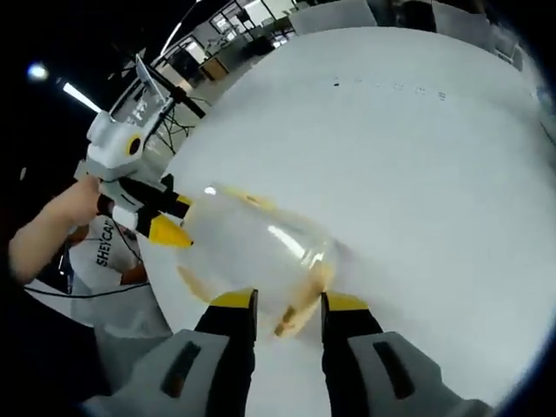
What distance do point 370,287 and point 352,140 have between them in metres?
0.186

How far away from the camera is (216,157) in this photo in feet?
1.227

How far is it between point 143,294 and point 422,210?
1.876 ft

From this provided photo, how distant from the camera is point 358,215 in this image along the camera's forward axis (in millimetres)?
188

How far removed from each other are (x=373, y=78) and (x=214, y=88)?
438.8cm

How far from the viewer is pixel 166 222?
0.162 metres

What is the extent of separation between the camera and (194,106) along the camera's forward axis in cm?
66.5

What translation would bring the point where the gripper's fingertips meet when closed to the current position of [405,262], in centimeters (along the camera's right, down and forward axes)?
(10.5, -0.6, 1.8)

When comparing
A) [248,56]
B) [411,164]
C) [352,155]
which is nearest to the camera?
[411,164]

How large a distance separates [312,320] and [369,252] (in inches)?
3.57

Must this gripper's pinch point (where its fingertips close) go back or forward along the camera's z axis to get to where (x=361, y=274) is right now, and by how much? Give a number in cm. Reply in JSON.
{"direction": "forward", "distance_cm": 3.5}

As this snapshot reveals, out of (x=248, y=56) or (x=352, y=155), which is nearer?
(x=352, y=155)

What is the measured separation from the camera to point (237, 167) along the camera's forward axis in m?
0.319

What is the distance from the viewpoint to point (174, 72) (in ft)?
10.781

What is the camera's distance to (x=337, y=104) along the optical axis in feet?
0.887

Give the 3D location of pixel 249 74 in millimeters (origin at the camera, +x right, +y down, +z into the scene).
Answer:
(-140, -546, 577)

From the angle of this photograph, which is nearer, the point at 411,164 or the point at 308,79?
the point at 411,164

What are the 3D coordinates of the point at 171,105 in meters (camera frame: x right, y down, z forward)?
(-0.413, -0.386, 0.496)

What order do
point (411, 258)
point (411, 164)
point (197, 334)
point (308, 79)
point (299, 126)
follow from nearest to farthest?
point (197, 334)
point (411, 258)
point (411, 164)
point (299, 126)
point (308, 79)

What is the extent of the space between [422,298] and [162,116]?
30.58 inches

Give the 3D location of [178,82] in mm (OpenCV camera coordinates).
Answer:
(-2999, -3618, 3599)

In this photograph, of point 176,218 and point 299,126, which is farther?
point 176,218

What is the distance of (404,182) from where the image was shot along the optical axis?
0.174m

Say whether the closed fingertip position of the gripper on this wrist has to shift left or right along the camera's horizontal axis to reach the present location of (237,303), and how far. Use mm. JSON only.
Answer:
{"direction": "left", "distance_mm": 36}

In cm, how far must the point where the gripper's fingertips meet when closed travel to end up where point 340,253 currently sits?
7.2

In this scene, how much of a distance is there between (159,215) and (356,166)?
0.233 metres

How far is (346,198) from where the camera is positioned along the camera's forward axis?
0.201 m
